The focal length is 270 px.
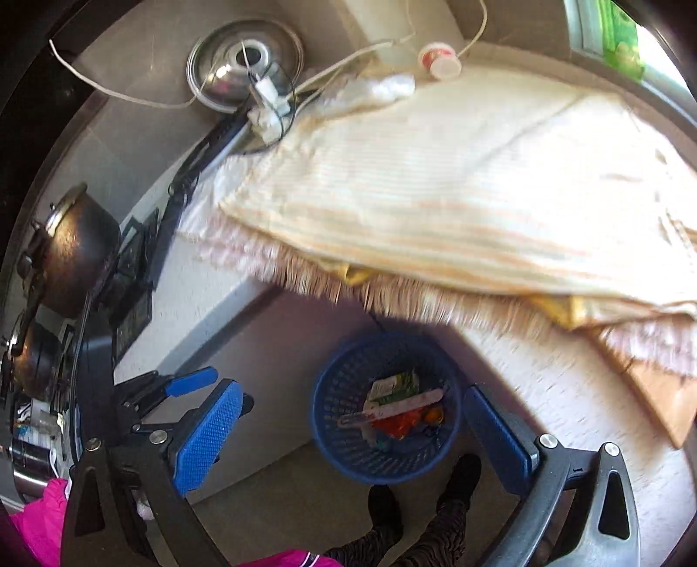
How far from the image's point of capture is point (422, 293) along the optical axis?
0.184 metres

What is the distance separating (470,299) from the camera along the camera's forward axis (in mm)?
166

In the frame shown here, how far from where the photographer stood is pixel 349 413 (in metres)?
0.549

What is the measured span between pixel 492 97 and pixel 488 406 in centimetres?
40.1

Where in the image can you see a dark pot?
(73, 253)

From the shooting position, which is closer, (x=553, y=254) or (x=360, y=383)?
(x=553, y=254)

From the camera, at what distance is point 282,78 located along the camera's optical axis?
19.16 inches

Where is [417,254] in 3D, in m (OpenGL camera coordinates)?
(0.046, 0.034, -0.184)

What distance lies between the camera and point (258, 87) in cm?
33.4

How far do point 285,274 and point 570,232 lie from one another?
24.7cm

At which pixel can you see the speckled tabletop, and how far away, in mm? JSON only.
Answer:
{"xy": [209, 287], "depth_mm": 276}

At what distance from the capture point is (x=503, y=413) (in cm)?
7.8

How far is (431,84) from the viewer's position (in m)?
0.319

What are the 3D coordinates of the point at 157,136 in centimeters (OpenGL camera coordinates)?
(-50.1, 42.9, -45.4)

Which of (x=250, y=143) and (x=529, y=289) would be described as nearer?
(x=529, y=289)

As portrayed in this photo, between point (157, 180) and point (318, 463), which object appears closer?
point (157, 180)

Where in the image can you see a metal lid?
[241,66]

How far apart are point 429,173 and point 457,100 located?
193mm

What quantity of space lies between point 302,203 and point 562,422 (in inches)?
11.22

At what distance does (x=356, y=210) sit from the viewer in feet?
0.736

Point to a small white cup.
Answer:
(440, 60)

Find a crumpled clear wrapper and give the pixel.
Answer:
(384, 89)

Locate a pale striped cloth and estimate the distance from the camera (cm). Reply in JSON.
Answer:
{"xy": [435, 183], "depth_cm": 20.3}
